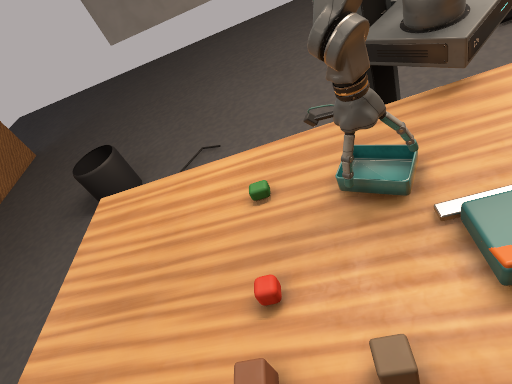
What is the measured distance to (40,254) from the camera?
95.10 inches

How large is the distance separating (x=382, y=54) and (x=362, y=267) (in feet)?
2.10

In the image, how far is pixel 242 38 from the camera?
13.185ft

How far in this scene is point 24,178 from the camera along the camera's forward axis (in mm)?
3521

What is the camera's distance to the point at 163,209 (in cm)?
96.1

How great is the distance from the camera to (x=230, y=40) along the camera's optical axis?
413.2 cm

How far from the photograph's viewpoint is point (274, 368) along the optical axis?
0.55m

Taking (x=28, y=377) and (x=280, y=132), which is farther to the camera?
(x=280, y=132)

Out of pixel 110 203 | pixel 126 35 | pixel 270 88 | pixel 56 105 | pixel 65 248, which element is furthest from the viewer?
pixel 126 35

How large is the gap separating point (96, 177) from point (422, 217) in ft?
7.03

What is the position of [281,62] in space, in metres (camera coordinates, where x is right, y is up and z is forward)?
(0.237, 1.202, 3.146)

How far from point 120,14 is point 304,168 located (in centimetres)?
675.6

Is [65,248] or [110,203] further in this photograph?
[65,248]

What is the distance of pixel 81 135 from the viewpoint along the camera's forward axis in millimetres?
3774

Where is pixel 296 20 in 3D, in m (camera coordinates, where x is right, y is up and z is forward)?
(0.450, 1.904, 3.763)

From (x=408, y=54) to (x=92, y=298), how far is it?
101.4 cm

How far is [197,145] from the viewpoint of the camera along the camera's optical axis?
8.723ft

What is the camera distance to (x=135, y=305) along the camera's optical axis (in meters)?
0.75

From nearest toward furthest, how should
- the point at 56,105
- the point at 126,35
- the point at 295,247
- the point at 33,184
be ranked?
1. the point at 295,247
2. the point at 33,184
3. the point at 56,105
4. the point at 126,35

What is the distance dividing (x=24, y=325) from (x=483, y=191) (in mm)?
2340

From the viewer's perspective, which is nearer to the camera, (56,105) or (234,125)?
(234,125)

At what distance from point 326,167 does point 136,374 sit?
1.959ft

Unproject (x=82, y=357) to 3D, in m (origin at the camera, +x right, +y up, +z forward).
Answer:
(-0.362, -0.345, 0.707)
